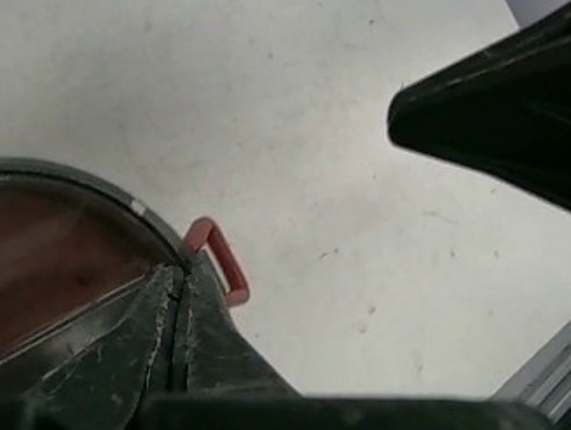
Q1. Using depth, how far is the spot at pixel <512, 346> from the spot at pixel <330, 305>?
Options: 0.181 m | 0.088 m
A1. 0.181 m

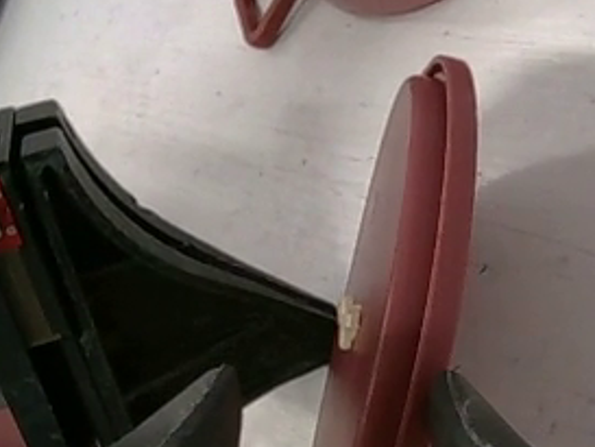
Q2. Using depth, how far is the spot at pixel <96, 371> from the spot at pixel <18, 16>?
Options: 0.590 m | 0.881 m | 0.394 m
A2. 0.394 m

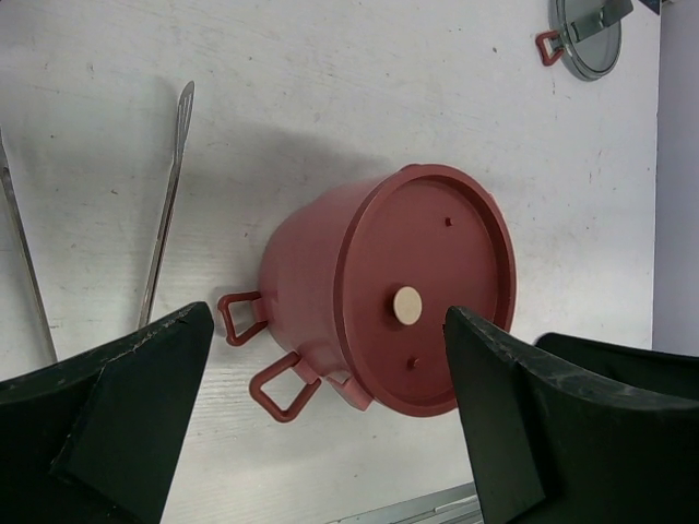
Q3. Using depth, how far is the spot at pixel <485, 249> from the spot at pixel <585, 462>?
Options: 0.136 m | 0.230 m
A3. 0.230 m

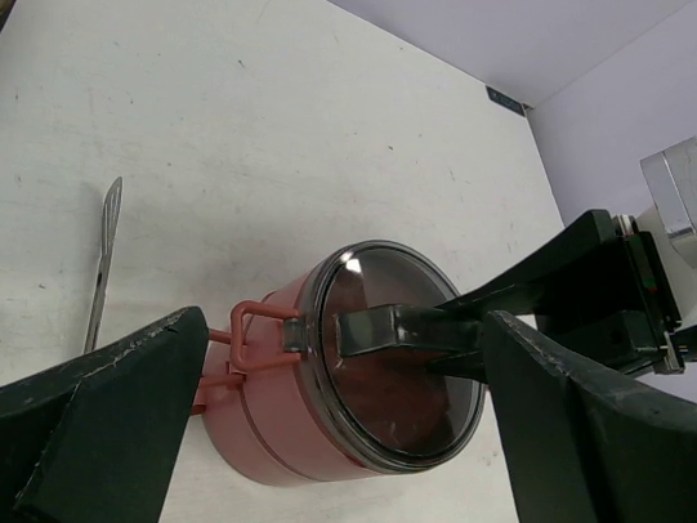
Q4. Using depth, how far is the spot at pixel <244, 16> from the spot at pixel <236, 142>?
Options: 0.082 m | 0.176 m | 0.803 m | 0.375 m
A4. 0.176 m

